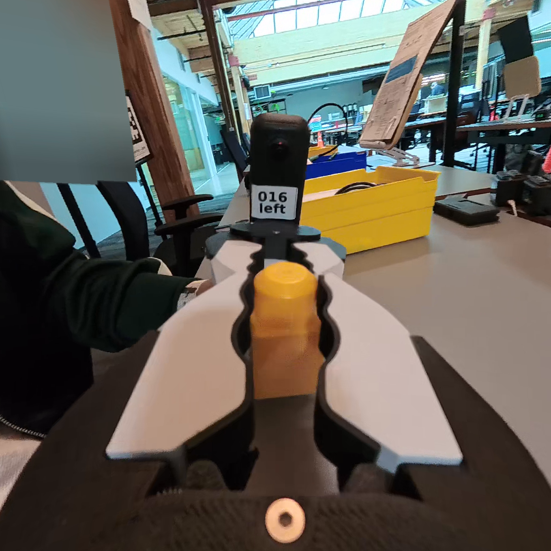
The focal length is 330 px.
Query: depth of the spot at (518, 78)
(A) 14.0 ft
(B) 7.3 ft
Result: B
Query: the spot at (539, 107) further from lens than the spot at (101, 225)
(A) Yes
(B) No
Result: B
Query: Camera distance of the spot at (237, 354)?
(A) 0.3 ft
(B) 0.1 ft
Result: A
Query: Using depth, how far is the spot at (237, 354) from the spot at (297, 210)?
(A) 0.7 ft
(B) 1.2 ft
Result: A
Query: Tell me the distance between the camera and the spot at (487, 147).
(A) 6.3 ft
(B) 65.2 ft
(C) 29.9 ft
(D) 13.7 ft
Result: D
